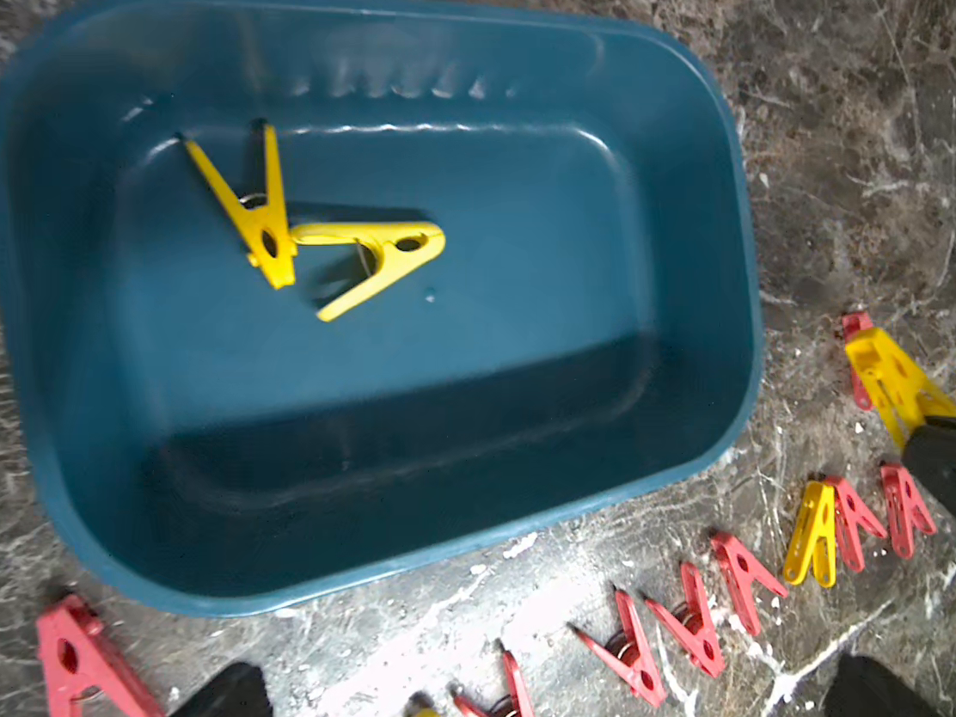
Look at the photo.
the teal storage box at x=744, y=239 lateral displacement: Right: 8.4 cm
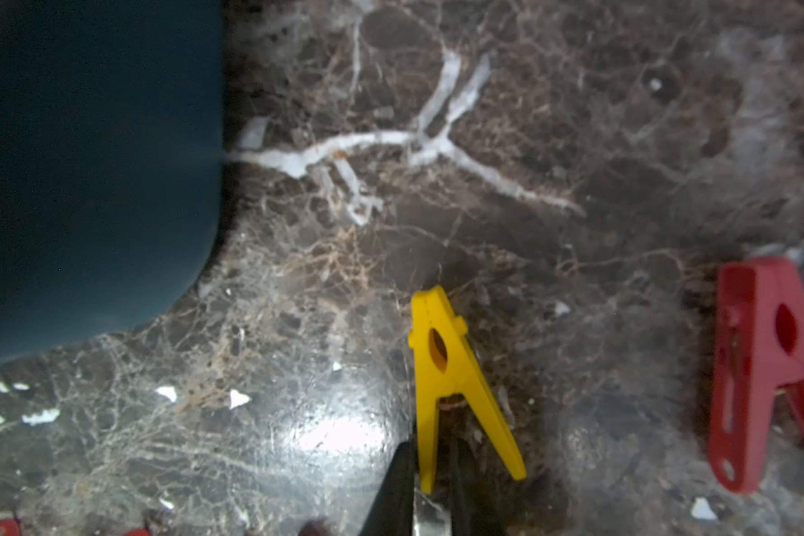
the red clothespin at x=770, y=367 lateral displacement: Right: 8.3 cm
